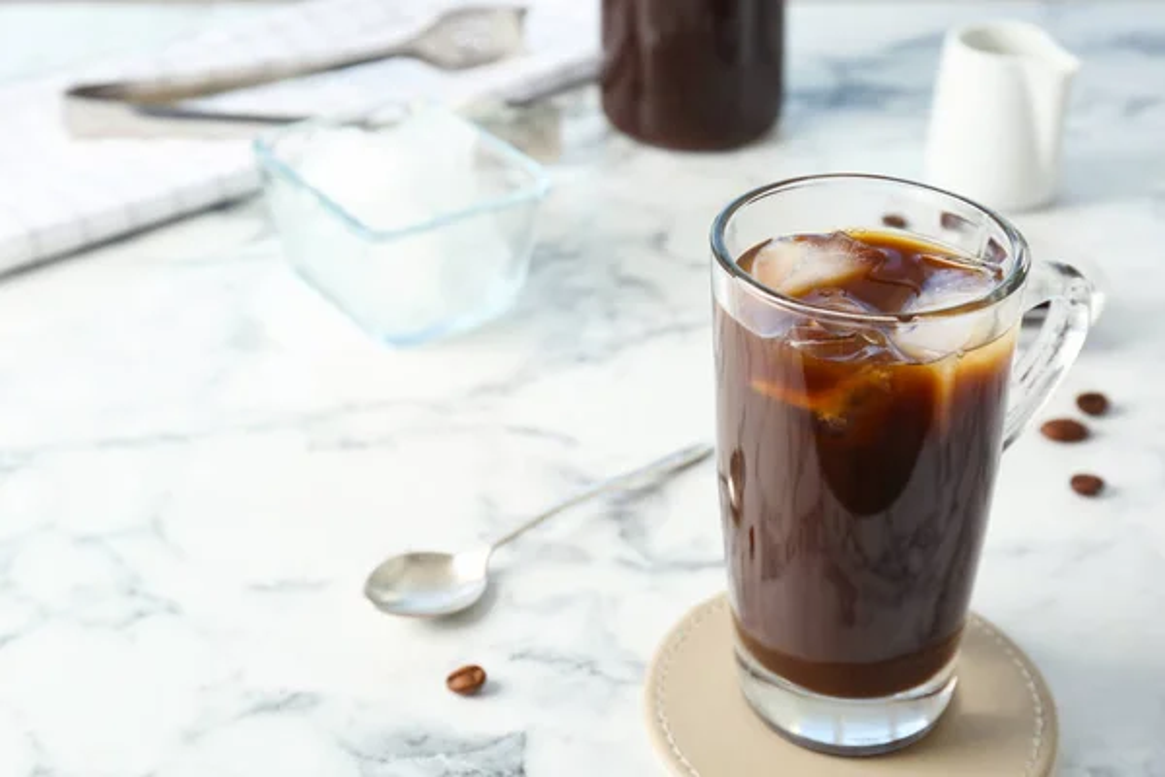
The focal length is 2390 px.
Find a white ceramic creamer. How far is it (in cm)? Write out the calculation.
Location: (998, 115)
Edges: (989, 206), (1010, 22)
Span in pixels = √((1010 - 989)² + (206 - 22)²) = 185 px
Real span ≈ 6.6 cm
Distance = focal length · real span / span in pixels = 2390 · 6.6 / 185 = 85.3 cm
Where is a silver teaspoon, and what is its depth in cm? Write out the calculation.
Location: (470, 566)
Edges: (377, 605), (707, 445)
Span in pixels = √((707 - 377)² + (605 - 445)²) = 367 px
Real span ≈ 10.4 cm
Distance = focal length · real span / span in pixels = 2390 · 10.4 / 367 = 67.7 cm
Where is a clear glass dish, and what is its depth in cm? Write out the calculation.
Location: (406, 220)
Edges: (263, 169), (527, 259)
Span in pixels = √((527 - 263)² + (259 - 169)²) = 279 px
Real span ≈ 9.3 cm
Distance = focal length · real span / span in pixels = 2390 · 9.3 / 279 = 79.7 cm
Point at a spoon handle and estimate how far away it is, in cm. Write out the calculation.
Location: (618, 484)
Edges: (494, 542), (709, 445)
Span in pixels = √((709 - 494)² + (542 - 445)²) = 236 px
Real span ≈ 7.2 cm
Distance = focal length · real span / span in pixels = 2390 · 7.2 / 236 = 72.9 cm
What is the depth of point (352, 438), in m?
0.745
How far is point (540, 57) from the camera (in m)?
0.969
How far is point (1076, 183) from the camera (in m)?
0.887
